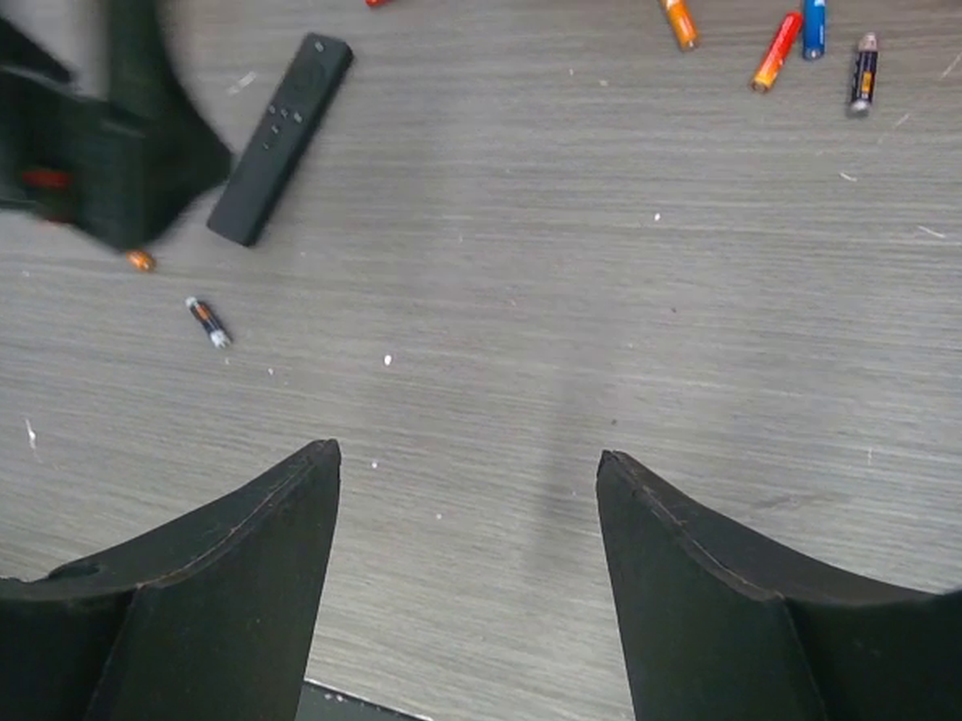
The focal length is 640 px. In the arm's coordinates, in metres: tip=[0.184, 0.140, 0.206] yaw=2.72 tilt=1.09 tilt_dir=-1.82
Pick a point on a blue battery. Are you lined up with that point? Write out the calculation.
Blue battery: at (810, 49)
Where the gripper would land if lowered vertically: (587, 489)
Gap right in the image ≈ 0.124 m
Gap up in the image ≈ 0.228 m
Image right, in the arm's axes = (cos(yaw), sin(yaw)) = (cos(2.72), sin(2.72)) = (-0.912, 0.409)
Image up, in the arm's axes = (-sin(yaw), cos(yaw)) = (-0.409, -0.912)
Move = gap right * image right + gap up * image up = 0.124 * (-0.912, 0.409) + 0.228 * (-0.409, -0.912) = (-0.206, -0.157) m
New position = tip + move = (0.184, 0.140) + (-0.206, -0.157) = (-0.022, -0.017) m
Distance to move = sqrt((-0.206)^2 + (-0.157)^2) = 0.259 m
Lined up (within 0.02 m)? 0.259 >= 0.02, so no
